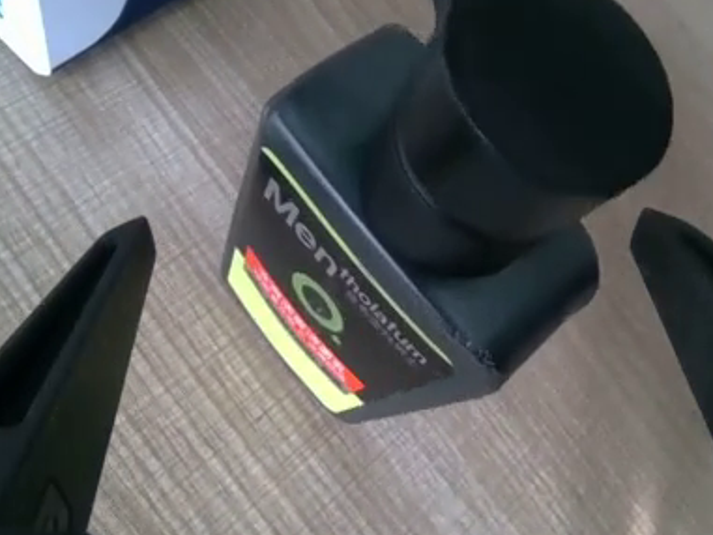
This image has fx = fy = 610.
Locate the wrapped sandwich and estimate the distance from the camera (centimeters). I don't see a wrapped sandwich.
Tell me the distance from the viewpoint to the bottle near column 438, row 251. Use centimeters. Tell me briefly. About 9.3 centimetres from the camera.
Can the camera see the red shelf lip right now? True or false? False
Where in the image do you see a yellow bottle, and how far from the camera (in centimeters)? The camera can't see the yellow bottle from here.
